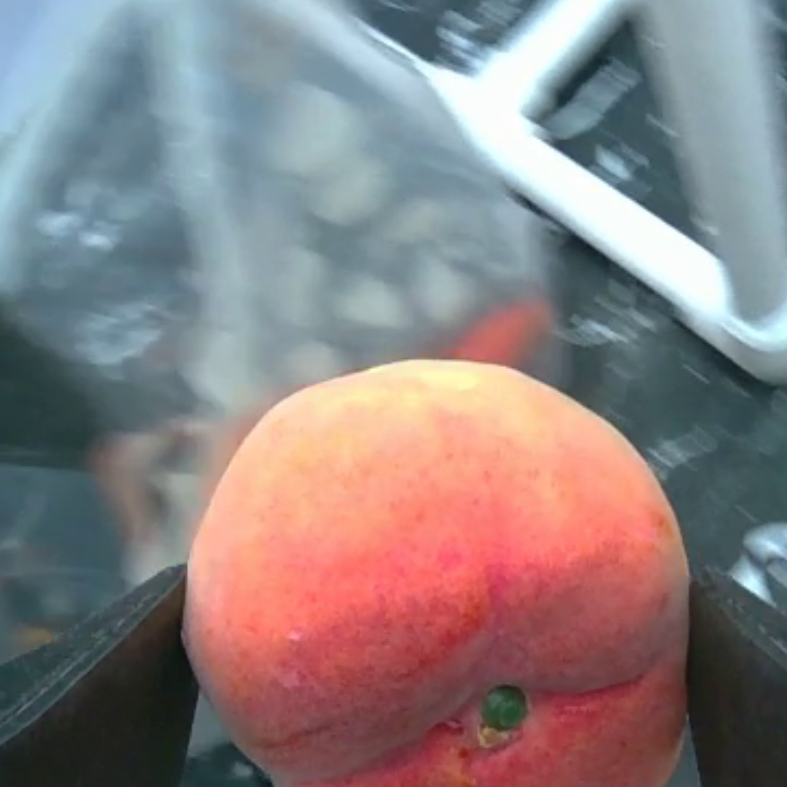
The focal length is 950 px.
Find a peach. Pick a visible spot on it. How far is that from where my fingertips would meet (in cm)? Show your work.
Where the fingertips would meet: pixel (442, 584), depth ≈ 14.9 cm
Peach: pixel (443, 578), depth ≈ 11.3 cm
Forward = object depth - fingertip depth = 11.3 - 14.9 = -3.6 cm
Right of the fingertips ≈ 0.1 cm
Down from the fingertips ≈ -0.5 cm
Distance = √(forward² + right² + down²) = √((-3.6)² + 0.1² + (-0.5)²) = 3.6 cm
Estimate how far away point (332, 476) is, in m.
0.118
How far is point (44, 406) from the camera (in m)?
0.223
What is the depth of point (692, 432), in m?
0.388
